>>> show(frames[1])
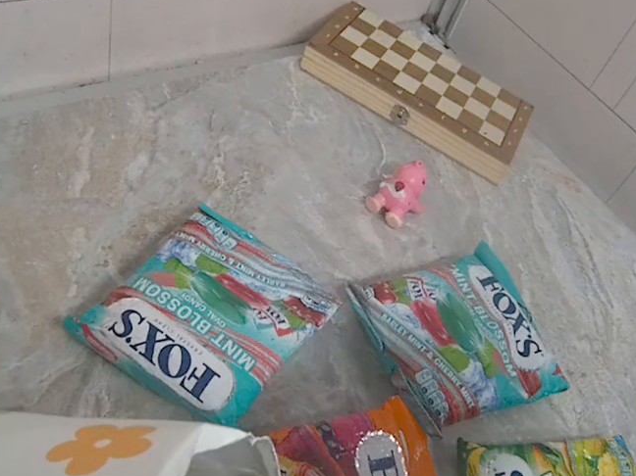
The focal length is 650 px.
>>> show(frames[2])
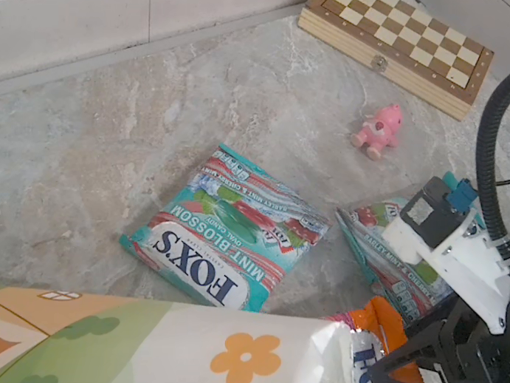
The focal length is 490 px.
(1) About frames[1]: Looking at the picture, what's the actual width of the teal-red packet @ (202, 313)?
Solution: 11.9 cm
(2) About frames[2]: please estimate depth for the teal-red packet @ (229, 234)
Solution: 44.5 cm
